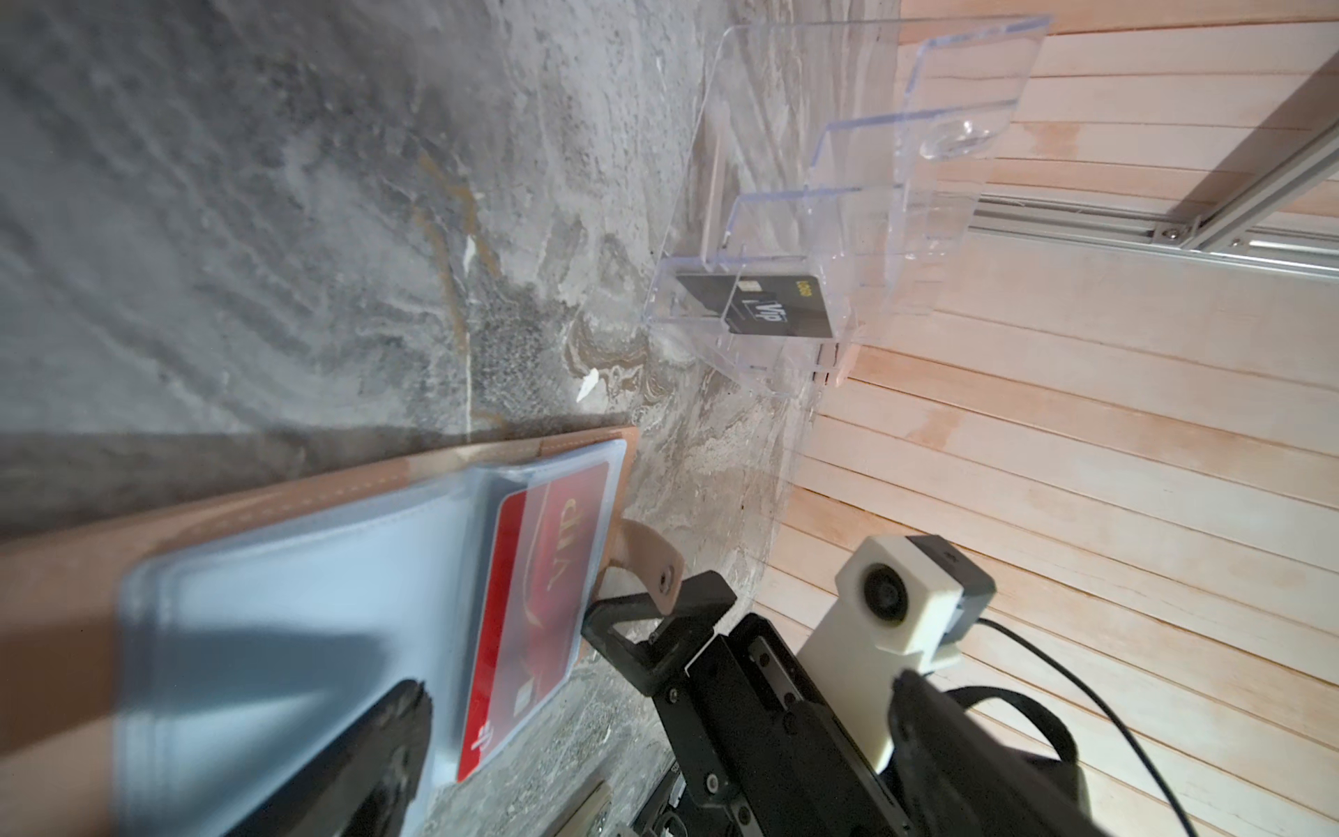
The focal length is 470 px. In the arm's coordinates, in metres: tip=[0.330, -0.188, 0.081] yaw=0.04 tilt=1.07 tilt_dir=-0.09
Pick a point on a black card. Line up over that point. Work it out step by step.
Black card: pixel (774, 308)
Spot straight below the gripper: (454, 575)
Offset right in the picture ≈ 0.149 m
Offset up in the picture ≈ 0.024 m
Picture right, in the arm's axes = (cos(yaw), sin(yaw)) = (cos(0.04), sin(0.04)) = (0.999, 0.040)
Picture up, in the arm's axes = (-sin(yaw), cos(yaw)) = (-0.040, 0.999)
Move = offset right × picture right + offset up × picture up = 0.149 × (0.999, 0.040) + 0.024 × (-0.040, 0.999) = (0.148, 0.030) m
Goal = tip + move = (0.330, -0.188) + (0.148, 0.030) = (0.478, -0.158) m
Length of the move = √(0.148² + 0.030²) = 0.151 m
Lined up before the move (within 0.02 m)? 0.151 ≥ 0.02, so no
